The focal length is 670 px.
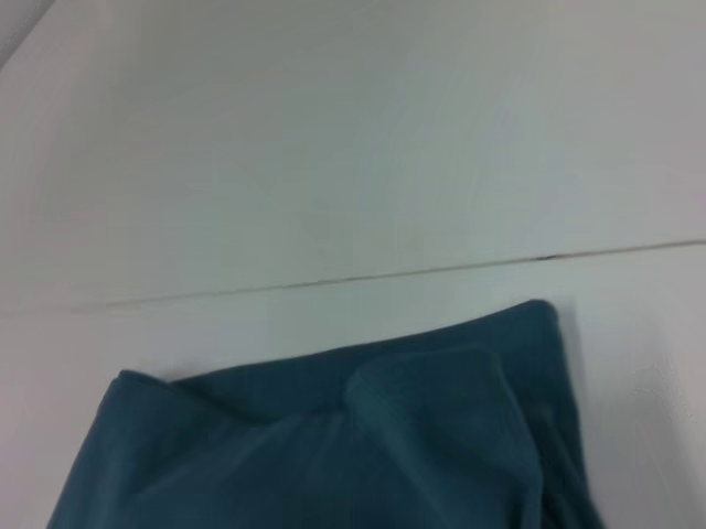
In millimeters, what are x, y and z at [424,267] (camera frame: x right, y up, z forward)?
(34, 0, 348)

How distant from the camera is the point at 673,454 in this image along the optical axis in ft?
0.790

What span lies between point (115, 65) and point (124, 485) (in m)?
0.538

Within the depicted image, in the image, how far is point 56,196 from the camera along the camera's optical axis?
1.888ft

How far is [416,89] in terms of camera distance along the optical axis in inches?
18.03

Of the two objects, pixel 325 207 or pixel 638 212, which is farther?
pixel 325 207

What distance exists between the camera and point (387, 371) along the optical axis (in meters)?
0.303

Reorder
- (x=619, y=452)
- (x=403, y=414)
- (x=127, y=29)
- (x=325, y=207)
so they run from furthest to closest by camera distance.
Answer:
(x=127, y=29) → (x=325, y=207) → (x=403, y=414) → (x=619, y=452)

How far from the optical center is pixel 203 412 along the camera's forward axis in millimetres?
338

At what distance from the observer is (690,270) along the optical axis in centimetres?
28.5

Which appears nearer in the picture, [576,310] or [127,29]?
[576,310]

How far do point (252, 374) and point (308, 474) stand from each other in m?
0.077

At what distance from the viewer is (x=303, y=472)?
0.289 meters

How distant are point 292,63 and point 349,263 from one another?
0.834 feet

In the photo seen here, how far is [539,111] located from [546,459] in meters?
0.215

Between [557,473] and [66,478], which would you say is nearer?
[557,473]

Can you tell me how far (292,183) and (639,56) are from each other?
0.222m

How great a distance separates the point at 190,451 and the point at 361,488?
9.5cm

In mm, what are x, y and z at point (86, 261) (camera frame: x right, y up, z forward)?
(-198, 4, 489)

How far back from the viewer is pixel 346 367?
0.325 m

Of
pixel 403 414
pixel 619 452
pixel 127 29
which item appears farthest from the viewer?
pixel 127 29

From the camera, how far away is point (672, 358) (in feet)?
0.865

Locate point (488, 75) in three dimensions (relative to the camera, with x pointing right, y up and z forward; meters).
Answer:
(0.083, 0.124, 0.435)
